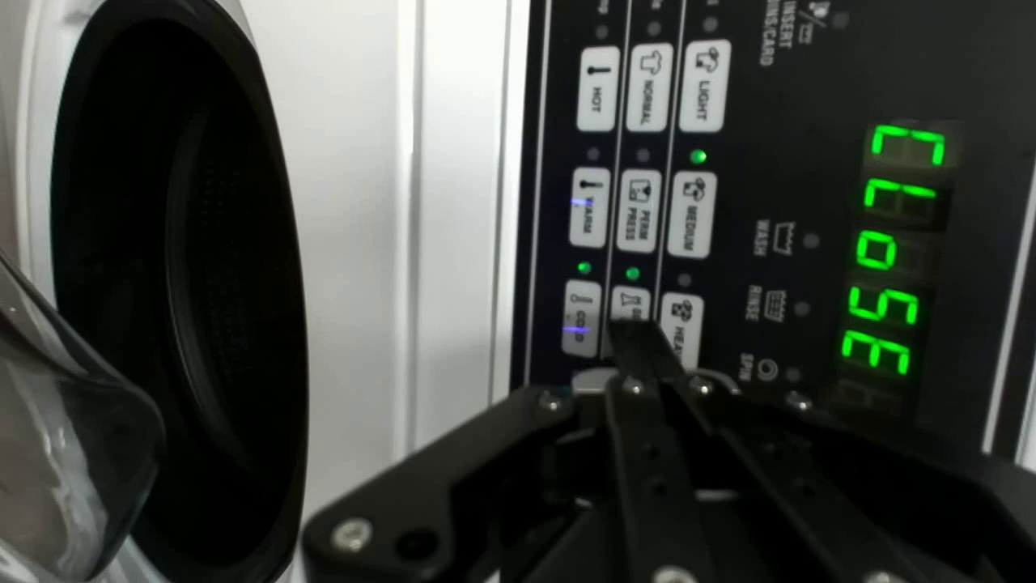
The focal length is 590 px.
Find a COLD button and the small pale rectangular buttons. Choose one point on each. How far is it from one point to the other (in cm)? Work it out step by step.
COLD button: at (580, 318), depth: about 20.0 cm
Small pale rectangular buttons: at (640, 211), depth: about 18.6 cm
Difference in the image plane: about 3.8 cm
Depth difference = 20.0 - 18.6 = 1.4 cm
Distance = sqrt(difference in the image plane^2 + depth difference^2) = sqrt(3.8^2 + 1.4^2) = 4.0 cm
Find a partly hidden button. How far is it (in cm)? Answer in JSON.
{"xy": [688, 323], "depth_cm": 18.1}
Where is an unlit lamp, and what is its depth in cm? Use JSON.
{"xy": [685, 279], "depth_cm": 18.0}
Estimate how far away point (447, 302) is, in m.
0.23
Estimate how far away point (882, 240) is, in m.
0.15
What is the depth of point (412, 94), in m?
0.23
